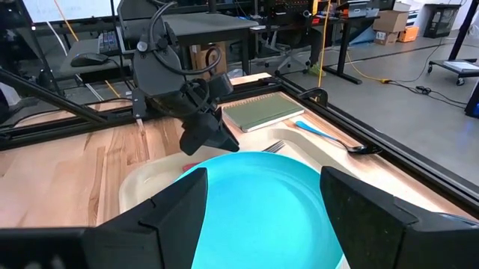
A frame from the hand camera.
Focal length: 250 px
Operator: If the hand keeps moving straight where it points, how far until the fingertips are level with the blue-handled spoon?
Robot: 13.7 inches
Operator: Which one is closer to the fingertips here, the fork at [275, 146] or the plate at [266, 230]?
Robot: the plate
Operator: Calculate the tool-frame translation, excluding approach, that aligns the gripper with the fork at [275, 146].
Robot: 2.0 inches right / 5.7 inches down
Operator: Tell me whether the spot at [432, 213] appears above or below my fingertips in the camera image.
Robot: below
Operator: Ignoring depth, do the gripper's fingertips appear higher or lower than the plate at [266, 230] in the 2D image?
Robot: higher
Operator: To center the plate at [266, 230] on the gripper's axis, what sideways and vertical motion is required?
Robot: 0.8 inches right / 7.3 inches down
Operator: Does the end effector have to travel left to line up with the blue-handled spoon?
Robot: no
